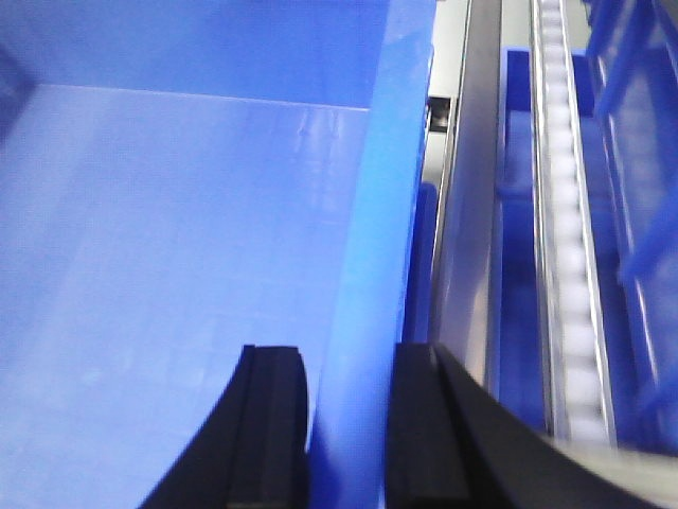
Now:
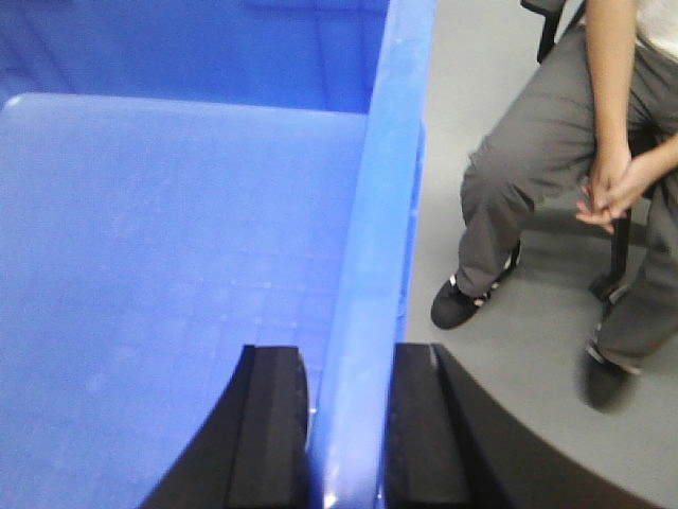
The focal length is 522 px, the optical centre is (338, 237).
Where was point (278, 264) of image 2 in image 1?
[256, 259]
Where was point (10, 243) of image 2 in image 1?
out of view
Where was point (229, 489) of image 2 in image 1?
on the gripper
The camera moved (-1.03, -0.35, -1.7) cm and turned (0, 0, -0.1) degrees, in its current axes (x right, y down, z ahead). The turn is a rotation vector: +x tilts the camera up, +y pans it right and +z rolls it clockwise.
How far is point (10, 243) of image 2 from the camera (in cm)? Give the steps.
Match in image 1: out of view, so can't triangulate
Estimated depth ≈ 31.6 cm
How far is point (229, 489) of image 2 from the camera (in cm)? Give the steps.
Match in image 1: it moves with the camera, so can't triangulate
Estimated depth ≈ 7.2 cm
